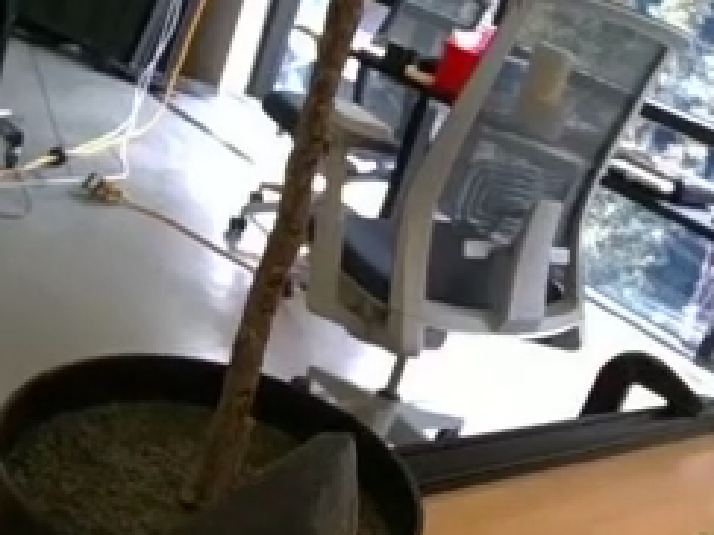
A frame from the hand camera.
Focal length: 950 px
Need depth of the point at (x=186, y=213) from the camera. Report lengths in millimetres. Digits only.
3267

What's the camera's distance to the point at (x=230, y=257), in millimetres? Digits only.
3038

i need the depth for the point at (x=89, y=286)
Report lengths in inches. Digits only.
99.3

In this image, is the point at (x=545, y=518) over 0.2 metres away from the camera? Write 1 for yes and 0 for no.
1

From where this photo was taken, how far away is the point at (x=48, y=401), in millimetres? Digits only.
285

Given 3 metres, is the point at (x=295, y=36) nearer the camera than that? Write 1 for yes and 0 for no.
0

